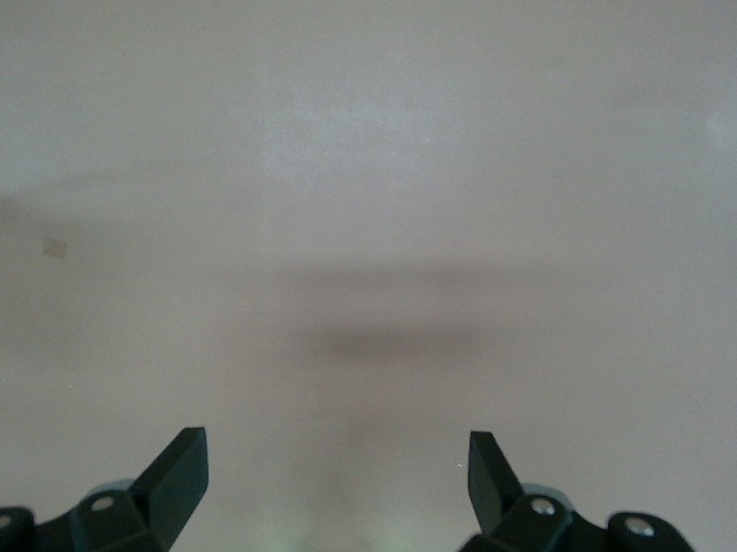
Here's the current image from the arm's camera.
By my estimate, point (463, 29) is 20.6 inches from the camera.
By my estimate, point (411, 152) is 21.7 inches from the camera.
By my estimate, point (44, 173) is 22.1 inches from the camera.
By my estimate, point (134, 140) is 21.7 inches from the camera.
